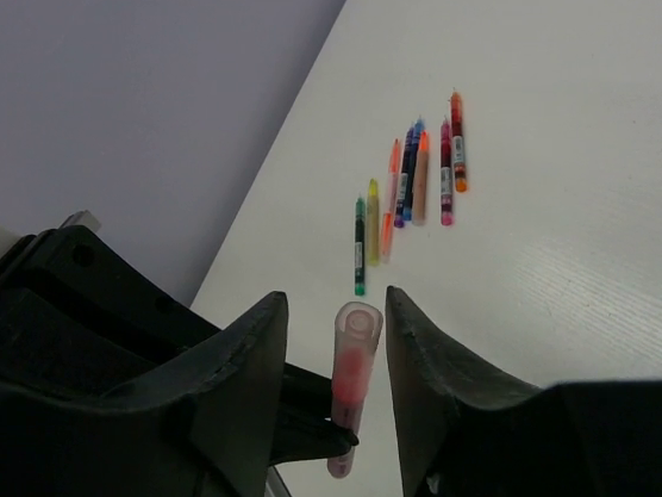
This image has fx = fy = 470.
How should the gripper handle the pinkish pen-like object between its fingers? Close the fingers gently around its sides so it doesn't slip or get crushed.
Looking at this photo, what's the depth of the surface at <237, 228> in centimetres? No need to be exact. 75 cm or so.
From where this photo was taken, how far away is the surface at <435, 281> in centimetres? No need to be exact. It's roughly 42 cm from the lens.
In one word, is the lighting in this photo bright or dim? Dim
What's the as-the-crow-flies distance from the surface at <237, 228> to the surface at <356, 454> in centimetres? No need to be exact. About 43 cm, straight-line.
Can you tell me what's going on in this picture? A black robotic gripper is positioned around a pinkish pen-like object, with a group of colorful pens and markers lying on a pale surface beyond it.
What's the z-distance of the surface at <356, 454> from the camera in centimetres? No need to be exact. 42 cm or so.
